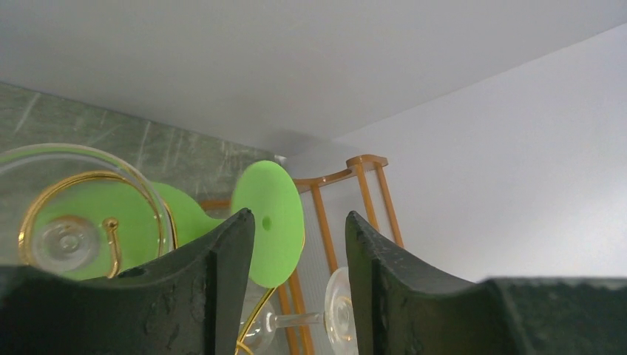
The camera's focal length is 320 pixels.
The spot at pixel (381, 257) lies at roughly 3.6in from the camera.
As far as I can tell, the spot at pixel (530, 124) is 21.9in from the camera.
The estimated depth of the spot at pixel (149, 146) from the camera is 20.7in.
The range from the camera to the spot at pixel (312, 117) is 25.5in.
The distance between the lens and the spot at pixel (214, 292) is 3.4in.
The spot at pixel (299, 161) has a depth from the camera of 32.6in.
From the viewpoint of this photo, the spot at pixel (20, 145) is 15.1in away.
